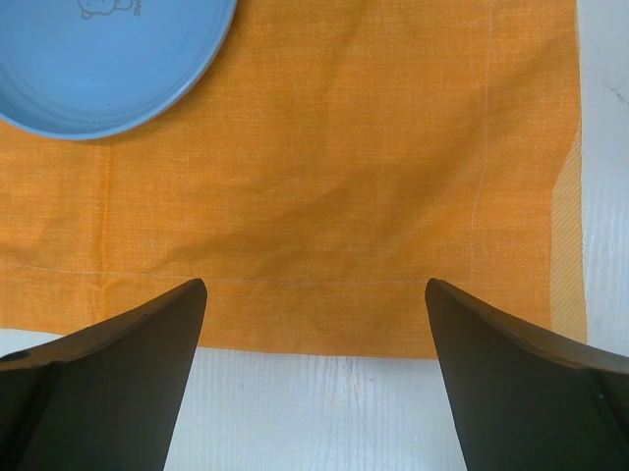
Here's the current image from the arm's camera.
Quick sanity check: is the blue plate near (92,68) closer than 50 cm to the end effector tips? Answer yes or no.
Yes
